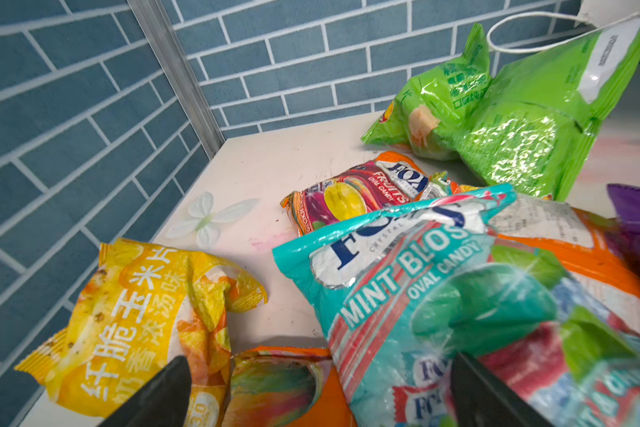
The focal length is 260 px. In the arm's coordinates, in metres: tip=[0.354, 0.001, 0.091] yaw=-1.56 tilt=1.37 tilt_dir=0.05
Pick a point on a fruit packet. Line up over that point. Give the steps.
Fruit packet: pixel (286, 390)
Going straight down, the gripper lands at: (335, 393)
Error right in the image ≈ -0.022 m
Error up in the image ≈ 0.002 m
Image right, in the arm's axes = (cos(yaw), sin(yaw)) = (cos(-1.56), sin(-1.56)) = (0.011, -1.000)
Image up, in the arm's axes = (-sin(yaw), cos(yaw)) = (1.000, 0.011)
Move = error right × image right + error up × image up = -0.022 × (0.011, -1.000) + 0.002 × (1.000, 0.011) = (0.002, 0.022) m
Target = tip + move = (0.354, 0.001) + (0.002, 0.022) = (0.356, 0.023) m
Length of the move = √(0.002² + 0.022²) = 0.022 m
Lined up before moving (within 0.02 m)? 0.022 ≥ 0.02, so no
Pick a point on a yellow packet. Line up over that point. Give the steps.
Yellow packet: pixel (149, 314)
Going straight down, the gripper lands at: (335, 393)
Error right in the image ≈ -0.105 m
Error up in the image ≈ 0.040 m
Image right, in the arm's axes = (cos(yaw), sin(yaw)) = (cos(-1.56), sin(-1.56)) = (0.011, -1.000)
Image up, in the arm's axes = (-sin(yaw), cos(yaw)) = (1.000, 0.011)
Move = error right × image right + error up × image up = -0.105 × (0.011, -1.000) + 0.040 × (1.000, 0.011) = (0.039, 0.105) m
Target = tip + move = (0.354, 0.001) + (0.039, 0.105) = (0.393, 0.106) m
Length of the move = √(0.039² + 0.105²) = 0.112 m
Lined up before moving (within 0.02 m)? 0.112 ≥ 0.02, so no
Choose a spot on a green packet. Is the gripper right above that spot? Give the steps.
Green packet: pixel (428, 110)
Going straight down, the gripper lands at: (335, 393)
Error right in the image ≈ 0.099 m
Error up in the image ≈ 0.200 m
Image right, in the arm's axes = (cos(yaw), sin(yaw)) = (cos(-1.56), sin(-1.56)) = (0.011, -1.000)
Image up, in the arm's axes = (-sin(yaw), cos(yaw)) = (1.000, 0.011)
Move = error right × image right + error up × image up = 0.099 × (0.011, -1.000) + 0.200 × (1.000, 0.011) = (0.201, -0.097) m
Target = tip + move = (0.354, 0.001) + (0.201, -0.097) = (0.555, -0.096) m
Length of the move = √(0.201² + (-0.097)²) = 0.223 m
Lined up (within 0.02 m)? 0.223 ≥ 0.02, so no
